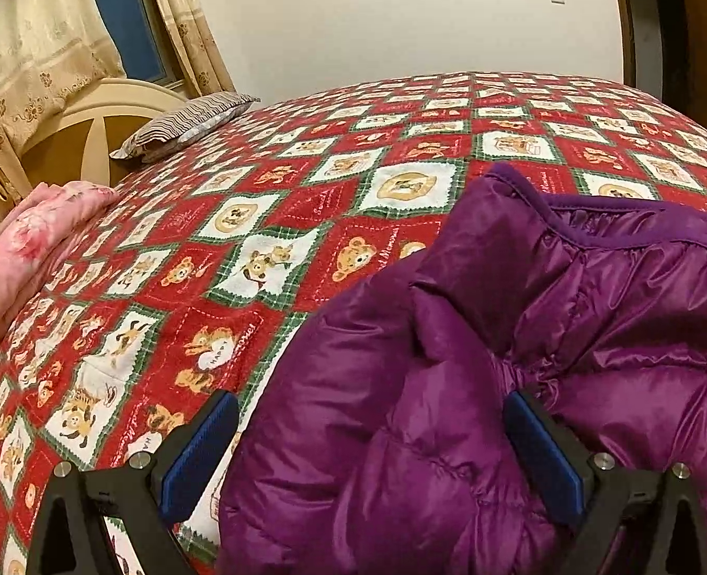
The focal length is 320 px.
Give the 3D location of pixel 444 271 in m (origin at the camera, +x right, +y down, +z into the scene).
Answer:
(0.030, -0.005, 0.104)

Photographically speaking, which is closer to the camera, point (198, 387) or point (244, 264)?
point (198, 387)

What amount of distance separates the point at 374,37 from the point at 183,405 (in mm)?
2002

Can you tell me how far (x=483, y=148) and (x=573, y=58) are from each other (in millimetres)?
1913

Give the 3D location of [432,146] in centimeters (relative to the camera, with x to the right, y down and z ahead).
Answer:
(8.5, -15.5, 32.1)

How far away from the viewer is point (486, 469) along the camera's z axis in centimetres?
7.3

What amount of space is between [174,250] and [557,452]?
359mm

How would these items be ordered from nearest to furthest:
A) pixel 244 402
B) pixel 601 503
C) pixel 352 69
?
1. pixel 601 503
2. pixel 244 402
3. pixel 352 69

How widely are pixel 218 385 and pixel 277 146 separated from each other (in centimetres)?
45.3

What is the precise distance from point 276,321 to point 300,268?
0.047 meters

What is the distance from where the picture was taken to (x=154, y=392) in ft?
0.549

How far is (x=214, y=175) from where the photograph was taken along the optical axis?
459 mm

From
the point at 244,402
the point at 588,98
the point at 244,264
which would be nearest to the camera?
the point at 244,402

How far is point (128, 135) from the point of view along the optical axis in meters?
1.010

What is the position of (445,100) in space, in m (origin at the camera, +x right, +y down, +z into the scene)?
(0.170, -0.356, 0.518)

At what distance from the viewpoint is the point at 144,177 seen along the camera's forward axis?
31.50 inches

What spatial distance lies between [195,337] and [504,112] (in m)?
0.496

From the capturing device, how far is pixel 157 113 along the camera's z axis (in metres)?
1.121

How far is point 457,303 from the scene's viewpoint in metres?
0.104

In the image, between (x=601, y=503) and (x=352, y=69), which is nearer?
(x=601, y=503)

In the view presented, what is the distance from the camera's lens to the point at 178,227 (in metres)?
0.348

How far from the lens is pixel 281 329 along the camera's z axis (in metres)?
0.184

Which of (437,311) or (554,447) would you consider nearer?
(554,447)
